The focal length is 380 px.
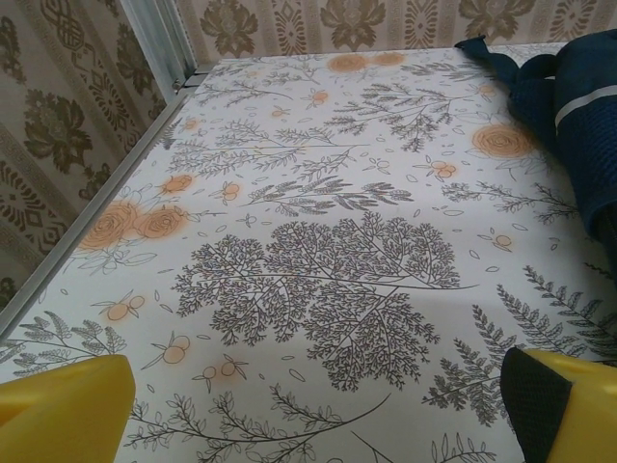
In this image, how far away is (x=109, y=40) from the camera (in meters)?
0.371

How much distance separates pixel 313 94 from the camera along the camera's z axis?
34.0 centimetres

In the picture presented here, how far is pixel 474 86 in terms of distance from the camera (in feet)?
1.028

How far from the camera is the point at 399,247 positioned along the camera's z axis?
8.31 inches

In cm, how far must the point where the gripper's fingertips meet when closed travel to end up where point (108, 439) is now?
5.0

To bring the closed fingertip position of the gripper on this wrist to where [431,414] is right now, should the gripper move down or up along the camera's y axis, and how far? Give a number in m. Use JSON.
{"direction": "down", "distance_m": 0.040}

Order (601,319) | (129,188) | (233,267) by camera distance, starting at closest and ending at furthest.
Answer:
1. (601,319)
2. (233,267)
3. (129,188)

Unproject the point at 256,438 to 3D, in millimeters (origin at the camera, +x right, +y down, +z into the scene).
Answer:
(-23, 86, 155)

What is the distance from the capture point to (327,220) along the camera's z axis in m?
0.233

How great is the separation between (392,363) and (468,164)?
0.487 feet

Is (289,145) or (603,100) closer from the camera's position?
(603,100)

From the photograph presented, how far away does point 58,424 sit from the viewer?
0.068 m

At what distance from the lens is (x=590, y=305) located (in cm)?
17.4

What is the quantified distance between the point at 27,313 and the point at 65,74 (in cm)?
22.2

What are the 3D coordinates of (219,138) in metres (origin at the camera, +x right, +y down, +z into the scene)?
(-0.077, -0.078, 0.312)

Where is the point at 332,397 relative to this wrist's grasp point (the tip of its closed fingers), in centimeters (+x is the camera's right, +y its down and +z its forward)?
(0.7, 3.7, 6.8)

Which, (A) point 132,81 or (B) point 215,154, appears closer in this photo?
(B) point 215,154

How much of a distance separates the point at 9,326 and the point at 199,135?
0.190m

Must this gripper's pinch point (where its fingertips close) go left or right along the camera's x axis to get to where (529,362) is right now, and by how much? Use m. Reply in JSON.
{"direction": "right", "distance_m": 0.046}

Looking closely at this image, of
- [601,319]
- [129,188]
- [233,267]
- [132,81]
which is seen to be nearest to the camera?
[601,319]

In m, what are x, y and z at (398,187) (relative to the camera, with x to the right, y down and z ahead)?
(0.056, -0.029, 0.244)

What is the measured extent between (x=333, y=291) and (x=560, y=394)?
131 millimetres

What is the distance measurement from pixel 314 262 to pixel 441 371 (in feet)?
0.280

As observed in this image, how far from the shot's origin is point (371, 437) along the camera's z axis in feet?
0.490

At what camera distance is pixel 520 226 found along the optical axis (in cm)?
21.0

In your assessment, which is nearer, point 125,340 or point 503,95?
point 125,340

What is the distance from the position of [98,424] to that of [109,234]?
0.646ft
